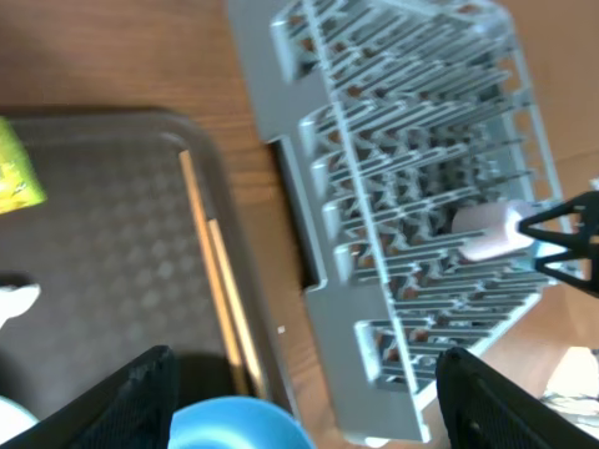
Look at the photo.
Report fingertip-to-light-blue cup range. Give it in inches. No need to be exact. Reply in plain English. Estimated at 10 inches.
